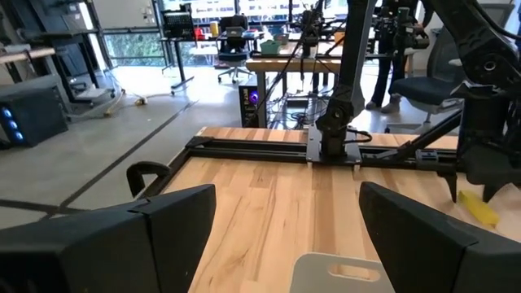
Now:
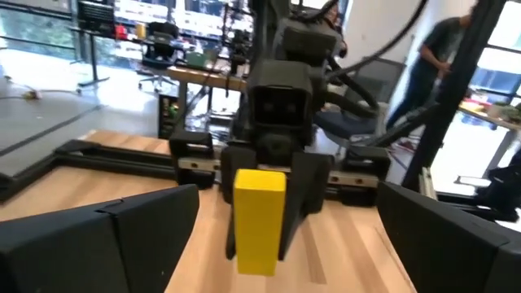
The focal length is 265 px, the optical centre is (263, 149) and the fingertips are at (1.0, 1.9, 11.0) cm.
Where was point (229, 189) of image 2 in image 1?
[322, 165]
